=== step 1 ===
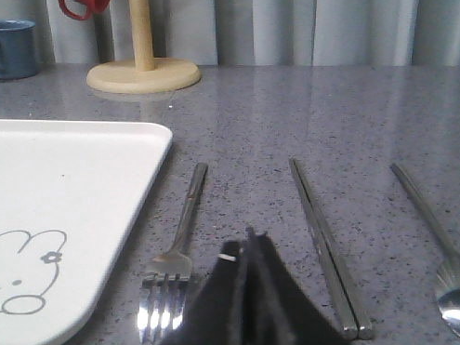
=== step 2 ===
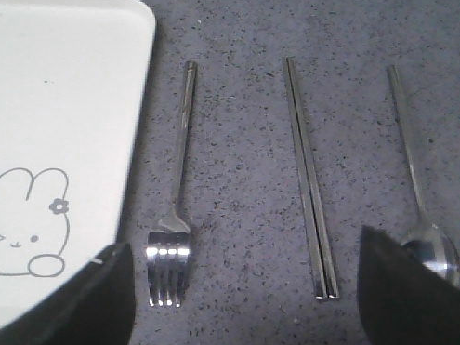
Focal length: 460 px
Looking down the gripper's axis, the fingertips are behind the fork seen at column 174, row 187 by 17.1 cm.
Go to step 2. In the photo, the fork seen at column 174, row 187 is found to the left of the gripper.
